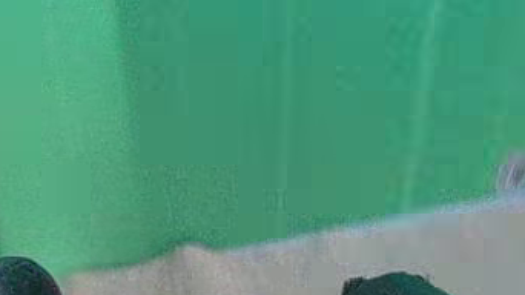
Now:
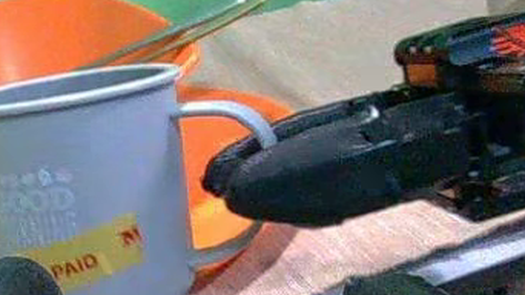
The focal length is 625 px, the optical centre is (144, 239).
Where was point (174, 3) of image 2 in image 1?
[130, 233]
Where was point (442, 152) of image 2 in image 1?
out of view
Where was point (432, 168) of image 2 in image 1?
out of view
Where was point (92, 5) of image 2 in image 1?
out of view
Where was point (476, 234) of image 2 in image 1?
out of view
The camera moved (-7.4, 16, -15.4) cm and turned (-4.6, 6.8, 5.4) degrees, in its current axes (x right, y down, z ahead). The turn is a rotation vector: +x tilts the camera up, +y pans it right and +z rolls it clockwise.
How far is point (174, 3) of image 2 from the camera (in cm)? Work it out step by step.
Match in image 1: (130, 233)
Lens distortion: small
Without the rotation = (130, 233) rotated by (4.6, -6.8, -5.4) degrees = (52, 187)
Disparity in y = 187 - 3 = 184 px
Pixels from centre = 187 - 239 = -52 px
Depth = (focal length × move down - pixels from centre × move ahead) / disparity = (625 × 16 - (-52) × (-15.4)) / 184 = (10000 - 800.8) / 184 = 9199.2 / 184 = 50.0 cm
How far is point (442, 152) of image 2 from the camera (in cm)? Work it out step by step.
Match in image 1: out of view, so can't triangulate
Depth ≈ 16.4 cm
